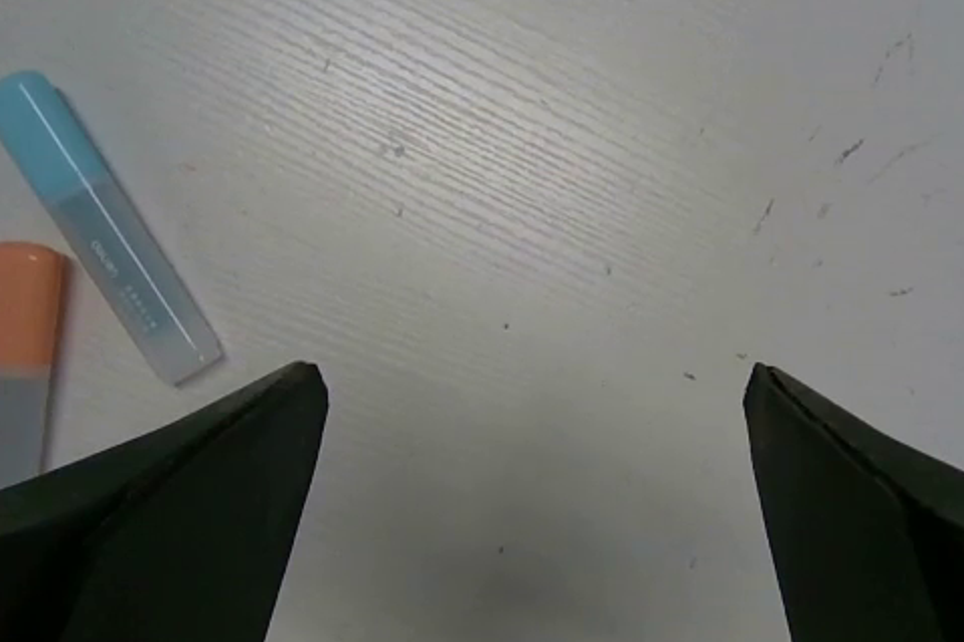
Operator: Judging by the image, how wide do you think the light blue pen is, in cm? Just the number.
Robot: 2.4
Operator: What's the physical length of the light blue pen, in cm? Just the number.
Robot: 11.8
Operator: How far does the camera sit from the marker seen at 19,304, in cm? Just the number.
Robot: 26.8
